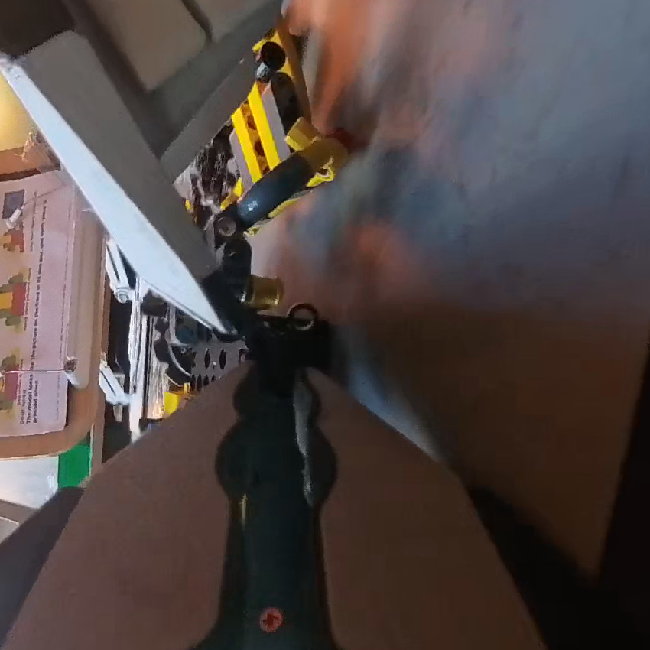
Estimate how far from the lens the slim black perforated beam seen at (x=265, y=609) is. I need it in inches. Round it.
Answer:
The estimated depth of the slim black perforated beam seen at (x=265, y=609) from the camera is 6 in.
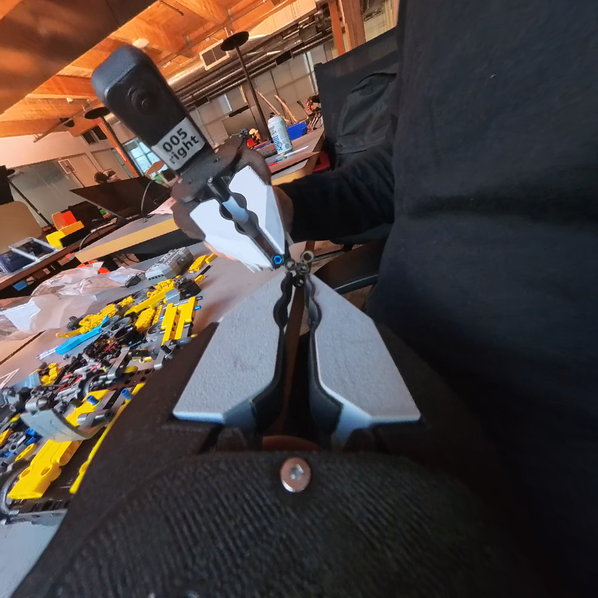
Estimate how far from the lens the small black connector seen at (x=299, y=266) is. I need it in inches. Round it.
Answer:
The estimated depth of the small black connector seen at (x=299, y=266) from the camera is 6 in.
